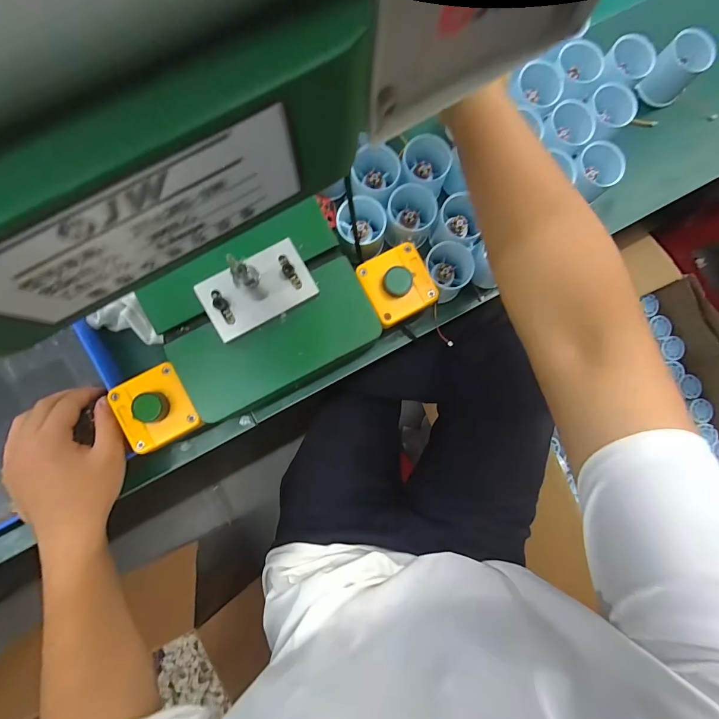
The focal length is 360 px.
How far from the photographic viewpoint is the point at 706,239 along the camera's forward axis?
112.1 centimetres

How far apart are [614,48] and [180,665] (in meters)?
1.55

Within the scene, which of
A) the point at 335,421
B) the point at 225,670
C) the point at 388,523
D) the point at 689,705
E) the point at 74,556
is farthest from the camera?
the point at 225,670

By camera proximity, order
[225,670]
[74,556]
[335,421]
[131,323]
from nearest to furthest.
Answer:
[74,556] < [131,323] < [335,421] < [225,670]

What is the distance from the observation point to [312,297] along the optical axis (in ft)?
1.14

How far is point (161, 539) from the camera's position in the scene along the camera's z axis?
41.41 inches

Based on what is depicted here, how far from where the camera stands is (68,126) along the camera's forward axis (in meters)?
0.07

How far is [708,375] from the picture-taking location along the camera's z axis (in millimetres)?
808

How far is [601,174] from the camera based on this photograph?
1.374 ft

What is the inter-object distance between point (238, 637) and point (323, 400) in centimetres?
51.5

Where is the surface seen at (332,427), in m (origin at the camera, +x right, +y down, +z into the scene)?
(-0.043, 0.112, 0.589)

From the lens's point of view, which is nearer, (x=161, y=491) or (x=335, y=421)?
(x=335, y=421)

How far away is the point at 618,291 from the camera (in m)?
0.24

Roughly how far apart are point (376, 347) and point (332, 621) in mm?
317

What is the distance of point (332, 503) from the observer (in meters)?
0.57

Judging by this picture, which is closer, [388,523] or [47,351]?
[47,351]

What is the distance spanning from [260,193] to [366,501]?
0.52m

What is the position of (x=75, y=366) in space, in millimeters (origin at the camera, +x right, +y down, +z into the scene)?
(-305, 9, 406)

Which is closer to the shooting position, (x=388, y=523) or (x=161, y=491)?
(x=388, y=523)

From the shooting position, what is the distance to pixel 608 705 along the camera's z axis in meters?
0.17

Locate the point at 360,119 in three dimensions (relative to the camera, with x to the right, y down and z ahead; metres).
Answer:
(0.000, -0.064, 0.100)

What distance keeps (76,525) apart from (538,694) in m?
0.37

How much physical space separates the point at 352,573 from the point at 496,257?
397 millimetres
